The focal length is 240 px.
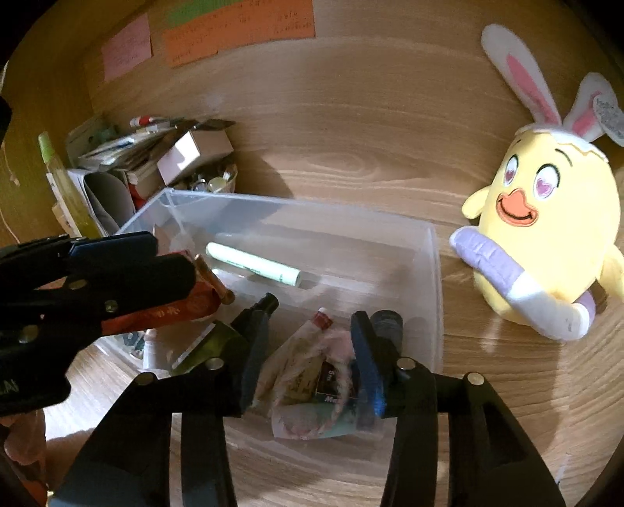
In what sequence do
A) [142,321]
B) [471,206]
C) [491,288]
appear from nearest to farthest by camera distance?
[142,321] → [491,288] → [471,206]

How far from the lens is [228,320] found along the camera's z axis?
7.65 inches

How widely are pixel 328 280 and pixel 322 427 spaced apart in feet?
0.425

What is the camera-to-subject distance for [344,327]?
0.595ft

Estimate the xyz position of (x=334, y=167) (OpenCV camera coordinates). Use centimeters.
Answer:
(3.2, -10.9, 27.2)

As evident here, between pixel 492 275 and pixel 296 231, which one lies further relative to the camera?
pixel 296 231

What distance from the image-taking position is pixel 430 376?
68mm

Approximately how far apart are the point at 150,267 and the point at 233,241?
165 mm

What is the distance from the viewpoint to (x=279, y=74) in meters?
0.206

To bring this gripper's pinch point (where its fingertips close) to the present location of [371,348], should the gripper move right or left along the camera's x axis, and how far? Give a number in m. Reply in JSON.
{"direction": "right", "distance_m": 0.024}

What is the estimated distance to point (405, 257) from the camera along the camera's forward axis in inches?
7.22

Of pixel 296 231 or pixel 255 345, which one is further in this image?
pixel 296 231

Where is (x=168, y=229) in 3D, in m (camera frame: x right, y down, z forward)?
(-0.151, -0.032, 0.231)

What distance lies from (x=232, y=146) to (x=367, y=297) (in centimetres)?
25.3

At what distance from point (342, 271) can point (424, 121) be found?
179 millimetres

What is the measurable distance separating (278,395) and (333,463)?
62 mm

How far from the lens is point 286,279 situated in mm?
207

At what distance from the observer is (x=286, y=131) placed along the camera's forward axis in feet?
0.840

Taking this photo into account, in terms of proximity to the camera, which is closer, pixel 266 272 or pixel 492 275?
pixel 492 275

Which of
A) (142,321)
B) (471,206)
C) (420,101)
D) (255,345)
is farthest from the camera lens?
(471,206)

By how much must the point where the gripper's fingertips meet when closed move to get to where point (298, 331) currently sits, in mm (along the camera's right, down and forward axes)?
(-7, 16, 40)

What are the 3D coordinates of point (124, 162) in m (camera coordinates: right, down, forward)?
(-0.214, -0.113, 0.205)

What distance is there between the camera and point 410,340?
0.141 m

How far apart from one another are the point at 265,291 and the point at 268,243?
0.045 meters

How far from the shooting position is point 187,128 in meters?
0.233

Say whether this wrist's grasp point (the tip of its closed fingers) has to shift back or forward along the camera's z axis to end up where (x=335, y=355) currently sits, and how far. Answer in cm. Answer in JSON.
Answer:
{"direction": "forward", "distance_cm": 2.4}

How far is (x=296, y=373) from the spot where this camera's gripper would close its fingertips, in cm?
4.4
